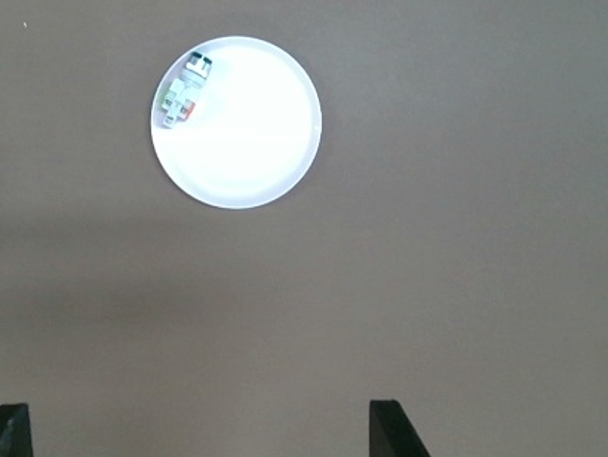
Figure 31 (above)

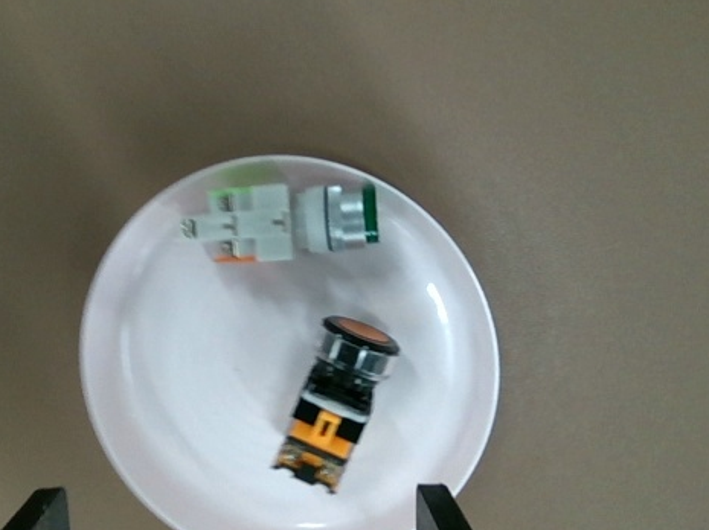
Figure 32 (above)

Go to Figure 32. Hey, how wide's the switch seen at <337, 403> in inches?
Approximately 1.1 in.

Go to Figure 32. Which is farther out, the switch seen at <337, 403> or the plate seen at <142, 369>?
The plate.

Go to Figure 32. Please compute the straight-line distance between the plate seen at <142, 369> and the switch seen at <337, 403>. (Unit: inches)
Approximately 4.0 in.

